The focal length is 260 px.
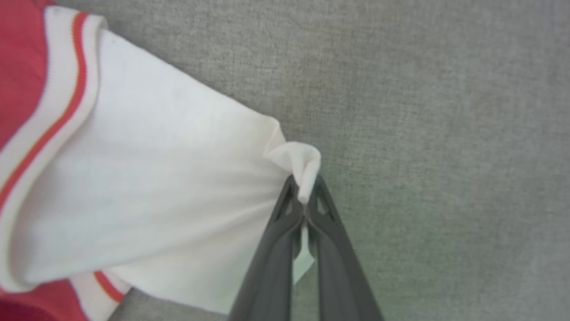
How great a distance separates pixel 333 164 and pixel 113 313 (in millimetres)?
112

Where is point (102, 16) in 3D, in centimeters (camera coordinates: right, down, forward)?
(-6.7, -5.3, 9.6)

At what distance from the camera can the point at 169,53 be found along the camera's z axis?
0.327 feet

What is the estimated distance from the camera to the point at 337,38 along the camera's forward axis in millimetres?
102

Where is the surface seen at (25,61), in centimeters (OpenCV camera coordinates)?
(-9.5, -3.6, 9.5)

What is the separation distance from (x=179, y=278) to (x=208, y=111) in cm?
6.9

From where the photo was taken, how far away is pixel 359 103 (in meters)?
0.104

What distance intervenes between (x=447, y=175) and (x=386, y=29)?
0.223ft

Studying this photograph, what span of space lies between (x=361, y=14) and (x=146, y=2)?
83mm

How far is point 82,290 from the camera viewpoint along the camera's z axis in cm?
10.5

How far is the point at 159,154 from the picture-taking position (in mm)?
101

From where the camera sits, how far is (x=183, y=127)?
10.0 centimetres

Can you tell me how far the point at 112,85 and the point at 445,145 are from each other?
13.7 centimetres

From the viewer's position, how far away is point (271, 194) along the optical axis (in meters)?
0.105

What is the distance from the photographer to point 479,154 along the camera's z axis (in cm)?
10.9

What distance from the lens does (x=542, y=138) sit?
0.111 metres

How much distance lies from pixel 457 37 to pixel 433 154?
5.2 cm

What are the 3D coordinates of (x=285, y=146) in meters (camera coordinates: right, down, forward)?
(0.000, -0.006, 0.102)
